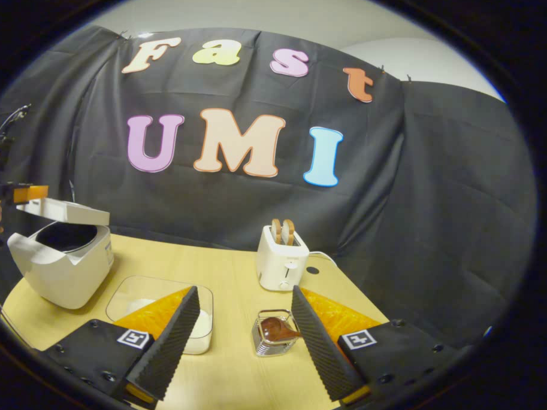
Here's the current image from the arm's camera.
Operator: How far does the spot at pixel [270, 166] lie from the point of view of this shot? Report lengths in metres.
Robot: 0.804 m
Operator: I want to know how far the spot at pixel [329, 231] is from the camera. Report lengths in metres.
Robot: 0.905 m
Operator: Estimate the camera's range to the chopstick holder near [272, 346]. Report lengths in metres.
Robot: 0.260 m
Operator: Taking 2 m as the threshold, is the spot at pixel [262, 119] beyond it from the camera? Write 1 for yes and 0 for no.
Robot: 0
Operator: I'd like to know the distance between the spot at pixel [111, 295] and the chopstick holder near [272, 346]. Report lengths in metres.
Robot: 0.427 m
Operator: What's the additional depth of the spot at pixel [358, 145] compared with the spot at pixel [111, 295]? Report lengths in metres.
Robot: 0.578 m
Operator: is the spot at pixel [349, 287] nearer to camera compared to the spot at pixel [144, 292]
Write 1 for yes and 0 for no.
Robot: 0
